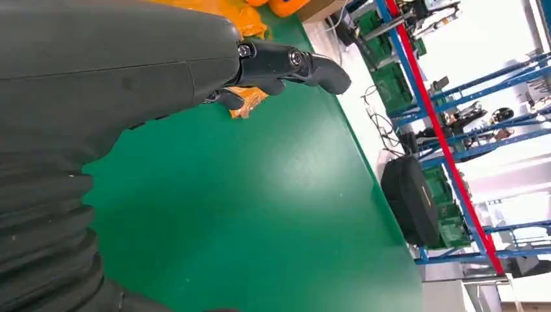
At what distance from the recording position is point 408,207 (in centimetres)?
85.4

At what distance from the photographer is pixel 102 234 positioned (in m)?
0.23

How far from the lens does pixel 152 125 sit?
31.0 centimetres

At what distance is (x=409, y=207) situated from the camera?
2.803 feet

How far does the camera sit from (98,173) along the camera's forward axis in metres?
0.25
